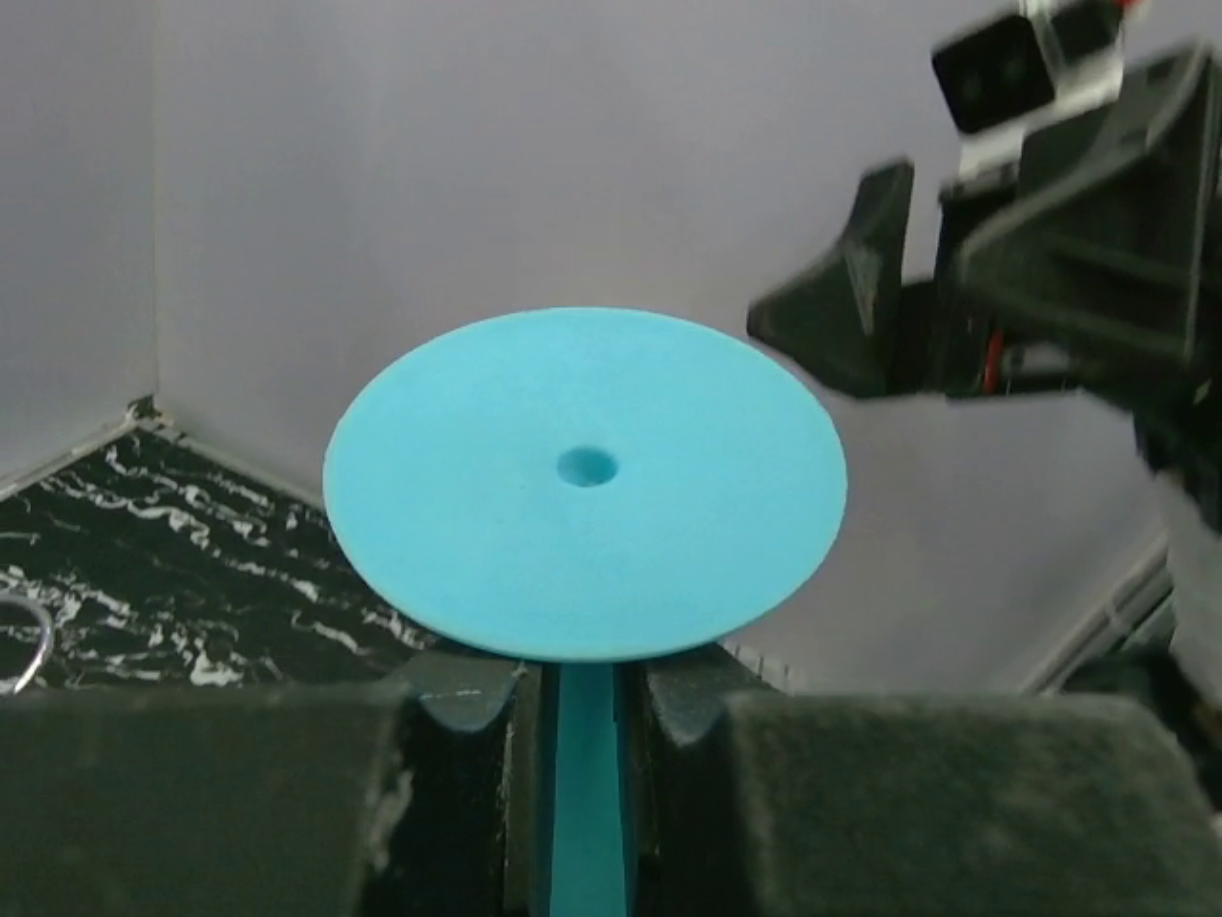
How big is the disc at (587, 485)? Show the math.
Actual span ≈ 7.4 cm
Endpoints: (325, 485), (844, 485)
Span in pixels = 844 − 325 = 519 px
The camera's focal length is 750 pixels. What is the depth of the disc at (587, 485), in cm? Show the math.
Depth = focal length × actual span ÷ span in pixels = 750 × 7.4 ÷ 519 = 10.7 cm
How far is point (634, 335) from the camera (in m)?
0.129
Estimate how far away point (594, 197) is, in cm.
62.8
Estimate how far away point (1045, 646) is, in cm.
73.8
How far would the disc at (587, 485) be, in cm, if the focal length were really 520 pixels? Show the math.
Depth = focal length × actual span ÷ span in pixels = 520 × 7.4 ÷ 519 = 7.4 cm
